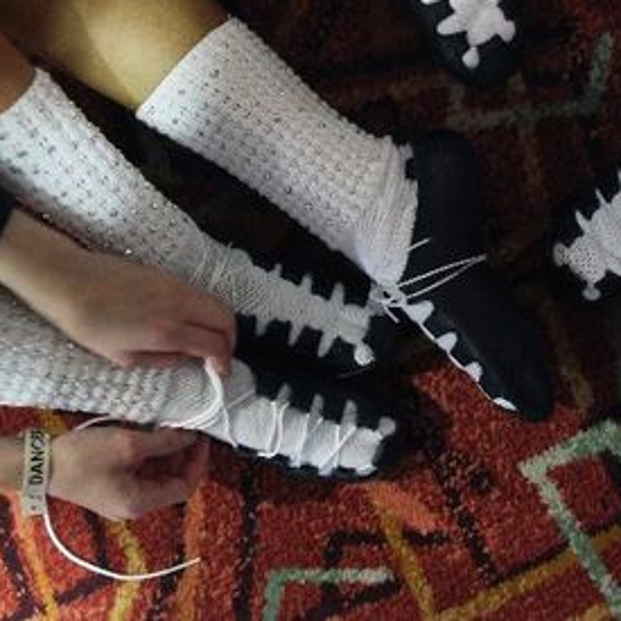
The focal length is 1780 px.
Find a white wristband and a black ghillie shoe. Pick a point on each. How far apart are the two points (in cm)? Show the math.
White wristband: pixel (35, 473), depth: about 125.3 cm
Black ghillie shoe: pixel (466, 283), depth: about 128.2 cm
Difference in the image plane: about 33.2 cm
Depth difference = 128.2 - 125.3 = 2.9 cm
Total distance = sqrt(difference in the image plane^2 + depth difference^2) = sqrt(33.2^2 + 2.9^2) = 33.3 cm
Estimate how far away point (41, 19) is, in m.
1.208
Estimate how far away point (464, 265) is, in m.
1.282
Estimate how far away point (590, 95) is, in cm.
135.8
